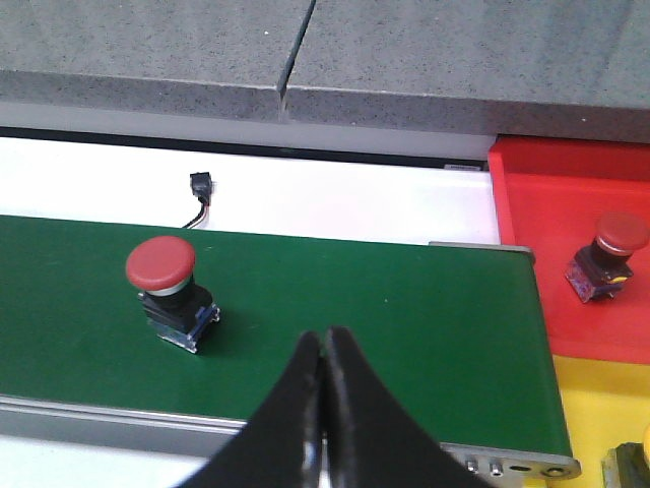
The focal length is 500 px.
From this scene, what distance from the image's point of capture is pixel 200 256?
0.380m

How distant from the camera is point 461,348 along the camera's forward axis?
1.066 ft

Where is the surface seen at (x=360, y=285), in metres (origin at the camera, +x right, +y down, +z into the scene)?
(0.028, 0.038, 0.360)

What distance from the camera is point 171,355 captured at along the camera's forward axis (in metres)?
0.326

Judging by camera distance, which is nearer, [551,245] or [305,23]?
[551,245]

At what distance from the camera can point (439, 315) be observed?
0.342 meters

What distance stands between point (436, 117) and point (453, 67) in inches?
2.34

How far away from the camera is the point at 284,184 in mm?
535

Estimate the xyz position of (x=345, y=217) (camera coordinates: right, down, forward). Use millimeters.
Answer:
(24, -15, 501)

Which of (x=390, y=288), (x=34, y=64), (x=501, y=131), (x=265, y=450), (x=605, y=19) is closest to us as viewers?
(x=265, y=450)

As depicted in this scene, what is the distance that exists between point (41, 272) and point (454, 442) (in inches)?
12.16

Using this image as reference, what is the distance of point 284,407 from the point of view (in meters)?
0.080

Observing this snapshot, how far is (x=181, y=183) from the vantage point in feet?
1.772

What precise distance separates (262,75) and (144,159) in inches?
6.79

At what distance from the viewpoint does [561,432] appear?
28.8 cm

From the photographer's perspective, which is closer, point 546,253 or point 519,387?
point 519,387

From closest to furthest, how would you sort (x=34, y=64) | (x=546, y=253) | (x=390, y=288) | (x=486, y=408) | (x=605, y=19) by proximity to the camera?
(x=486, y=408)
(x=390, y=288)
(x=546, y=253)
(x=34, y=64)
(x=605, y=19)

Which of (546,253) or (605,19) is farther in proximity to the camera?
(605,19)

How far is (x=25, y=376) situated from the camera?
12.51 inches

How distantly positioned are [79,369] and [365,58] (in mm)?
391

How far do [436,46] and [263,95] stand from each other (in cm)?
19.5

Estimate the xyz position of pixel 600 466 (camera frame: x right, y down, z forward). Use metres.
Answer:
(0.187, 0.157, 0.339)

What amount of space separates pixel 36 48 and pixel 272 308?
0.427m
